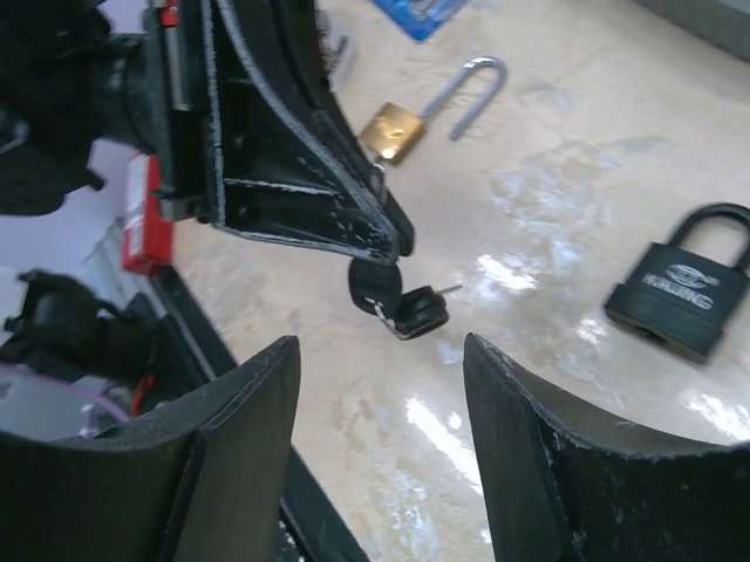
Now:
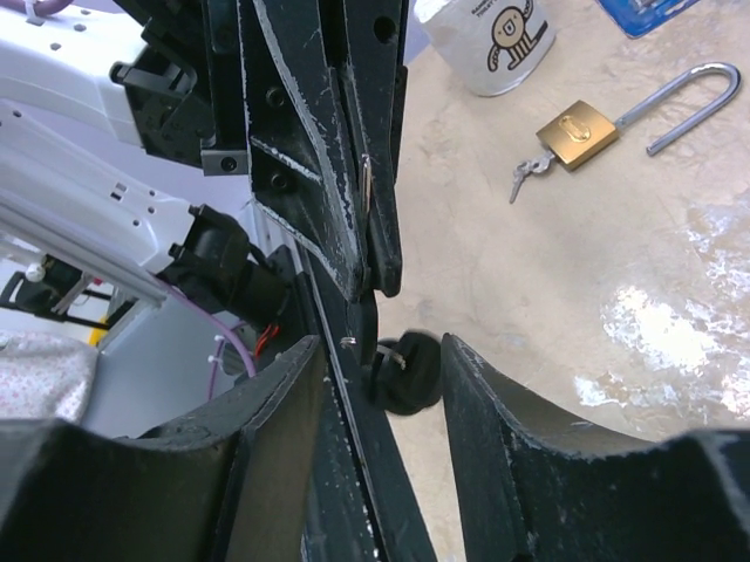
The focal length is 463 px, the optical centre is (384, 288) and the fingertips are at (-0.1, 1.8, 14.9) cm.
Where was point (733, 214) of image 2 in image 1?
[522, 177]
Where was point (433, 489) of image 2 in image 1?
[339, 482]
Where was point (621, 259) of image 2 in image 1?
[449, 232]
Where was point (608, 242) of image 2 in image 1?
[437, 220]
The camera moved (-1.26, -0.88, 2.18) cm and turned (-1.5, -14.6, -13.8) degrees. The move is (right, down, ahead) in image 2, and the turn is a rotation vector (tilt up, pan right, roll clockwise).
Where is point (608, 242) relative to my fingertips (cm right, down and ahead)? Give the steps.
Same point in image 1: (437, 220)
Lens distortion: small, but the shift is too small to rely on once the turn is undone
Depth by eye ≈ 32.7 cm
Right of the camera ≈ 16.0 cm
Down from the camera ≈ -3.2 cm
From the fingertips = (right, down, depth) − fingertips = (16.0, -3.2, 32.7) − (-0.1, 1.8, 14.9) = (16.1, -5.0, 17.8) cm
Between the fingers? no
